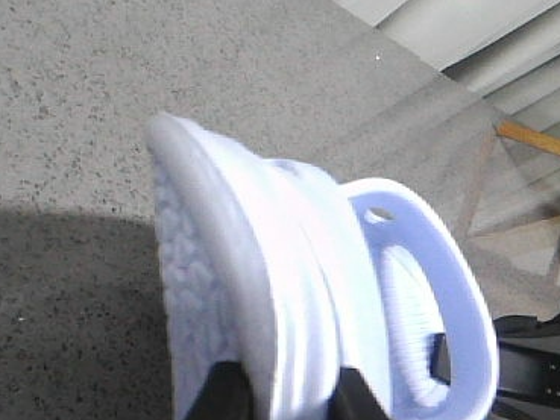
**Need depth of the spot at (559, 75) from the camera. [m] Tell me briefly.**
The spot at (559, 75) is at a depth of 1.017 meters.

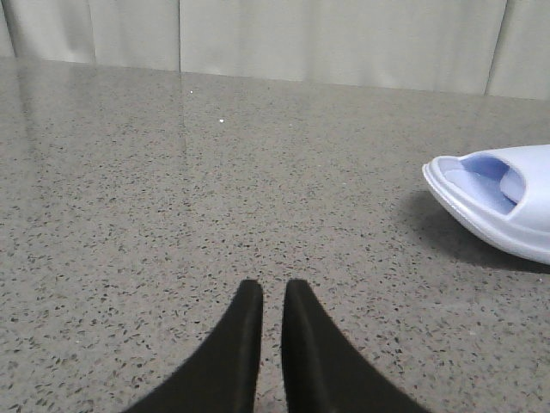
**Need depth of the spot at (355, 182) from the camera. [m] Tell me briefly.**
The spot at (355, 182) is at a depth of 0.335 meters.

